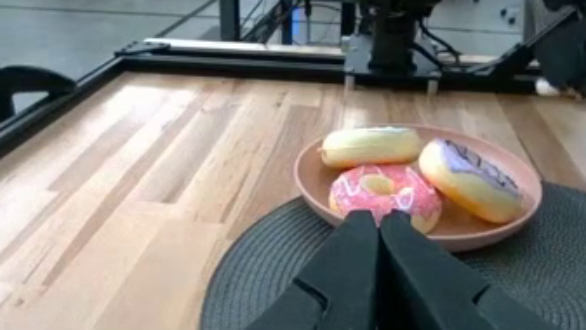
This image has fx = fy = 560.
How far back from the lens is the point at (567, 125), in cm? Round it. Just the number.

61

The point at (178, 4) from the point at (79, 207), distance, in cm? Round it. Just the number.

388

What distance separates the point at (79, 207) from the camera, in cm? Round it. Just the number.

45

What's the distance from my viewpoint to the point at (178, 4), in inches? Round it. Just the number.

161

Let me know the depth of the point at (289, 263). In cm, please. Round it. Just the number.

38

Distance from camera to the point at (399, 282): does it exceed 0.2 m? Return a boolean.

false

